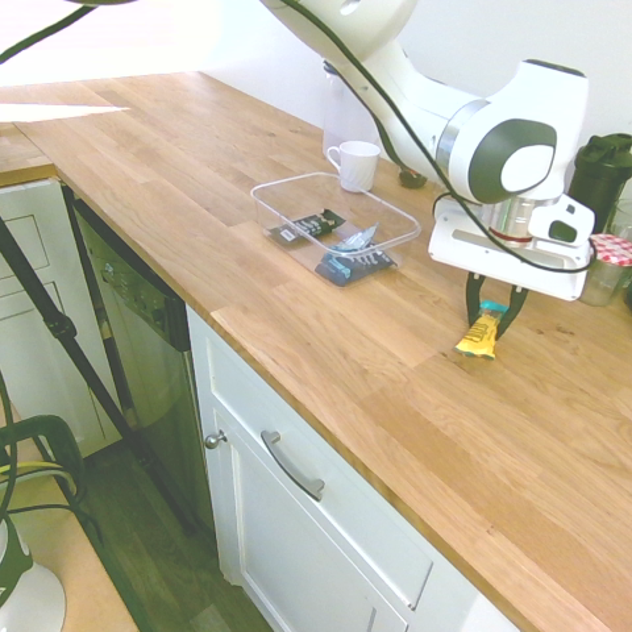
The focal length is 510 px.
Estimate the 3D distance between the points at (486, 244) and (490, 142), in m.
0.191
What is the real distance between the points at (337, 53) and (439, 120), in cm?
17.2
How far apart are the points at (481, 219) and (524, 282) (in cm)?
9.6
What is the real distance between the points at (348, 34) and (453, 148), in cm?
18.2
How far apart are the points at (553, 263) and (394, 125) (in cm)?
25.0
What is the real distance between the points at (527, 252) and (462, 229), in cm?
8.4
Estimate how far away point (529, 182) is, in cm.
50.6
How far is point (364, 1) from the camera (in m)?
0.319
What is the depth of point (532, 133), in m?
0.476
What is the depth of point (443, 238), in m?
0.665
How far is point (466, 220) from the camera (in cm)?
63.6
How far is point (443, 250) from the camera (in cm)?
67.3
